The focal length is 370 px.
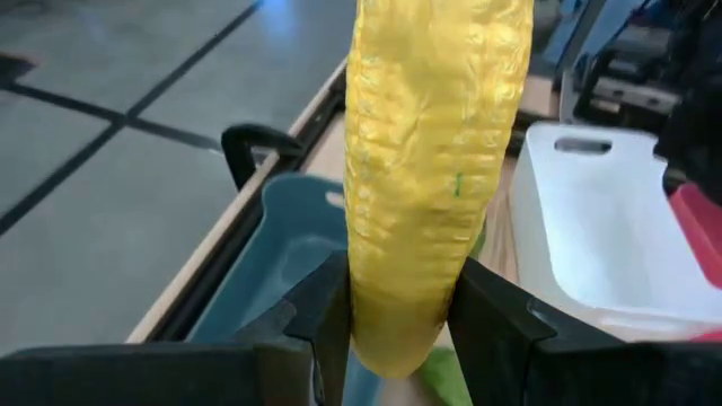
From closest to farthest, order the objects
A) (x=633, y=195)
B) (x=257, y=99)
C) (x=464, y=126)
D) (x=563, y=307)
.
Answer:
1. (x=464, y=126)
2. (x=563, y=307)
3. (x=633, y=195)
4. (x=257, y=99)

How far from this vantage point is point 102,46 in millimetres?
2111

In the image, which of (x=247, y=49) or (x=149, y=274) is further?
(x=247, y=49)

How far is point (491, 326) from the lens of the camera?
2.88 inches

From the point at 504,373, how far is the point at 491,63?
0.057 meters

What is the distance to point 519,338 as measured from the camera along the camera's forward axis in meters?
0.063

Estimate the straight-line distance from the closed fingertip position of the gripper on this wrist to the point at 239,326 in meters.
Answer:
0.241

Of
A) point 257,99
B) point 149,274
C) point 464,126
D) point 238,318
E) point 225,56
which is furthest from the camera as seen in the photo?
point 225,56

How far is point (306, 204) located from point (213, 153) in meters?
1.411

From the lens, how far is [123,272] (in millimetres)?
1237

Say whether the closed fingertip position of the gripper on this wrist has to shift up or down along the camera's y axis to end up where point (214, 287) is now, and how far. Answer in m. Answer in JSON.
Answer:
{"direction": "down", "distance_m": 0.053}

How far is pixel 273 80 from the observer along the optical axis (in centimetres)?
193.2

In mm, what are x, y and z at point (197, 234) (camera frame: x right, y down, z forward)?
(-614, 99, 1341)

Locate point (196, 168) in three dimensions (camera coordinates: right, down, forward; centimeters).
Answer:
(-70.9, -16.3, 153.8)

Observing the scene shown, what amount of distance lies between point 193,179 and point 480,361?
1.601m

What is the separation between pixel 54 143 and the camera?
5.291 feet

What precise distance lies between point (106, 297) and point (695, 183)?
1453 millimetres

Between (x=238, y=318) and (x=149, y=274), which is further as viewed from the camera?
(x=149, y=274)

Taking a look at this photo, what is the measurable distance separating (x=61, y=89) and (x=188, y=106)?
0.705 m

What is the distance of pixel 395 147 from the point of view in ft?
0.234

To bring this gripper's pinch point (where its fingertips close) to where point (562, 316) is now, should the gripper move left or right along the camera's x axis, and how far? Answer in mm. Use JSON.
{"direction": "right", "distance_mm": 26}

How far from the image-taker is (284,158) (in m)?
0.423

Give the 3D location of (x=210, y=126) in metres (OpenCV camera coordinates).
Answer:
(-0.720, -0.375, 1.700)

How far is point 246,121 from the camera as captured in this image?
5.672 ft

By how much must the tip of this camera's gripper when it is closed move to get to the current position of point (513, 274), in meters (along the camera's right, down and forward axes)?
(0.135, 0.047, 0.245)

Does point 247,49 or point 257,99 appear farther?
point 247,49

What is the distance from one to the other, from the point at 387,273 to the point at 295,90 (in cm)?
193.5
